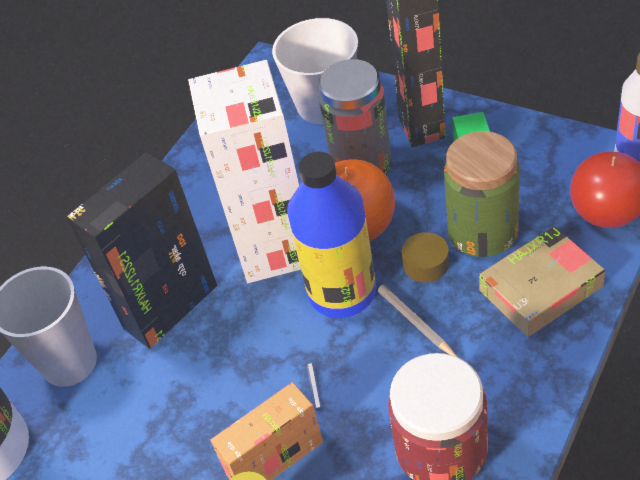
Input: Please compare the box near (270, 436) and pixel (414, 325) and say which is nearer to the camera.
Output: The box near (270, 436)
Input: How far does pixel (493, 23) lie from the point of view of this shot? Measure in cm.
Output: Around 211.7 cm
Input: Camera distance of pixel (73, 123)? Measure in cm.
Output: Around 209.8 cm
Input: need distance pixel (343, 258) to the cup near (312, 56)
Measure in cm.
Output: Around 33.2 cm
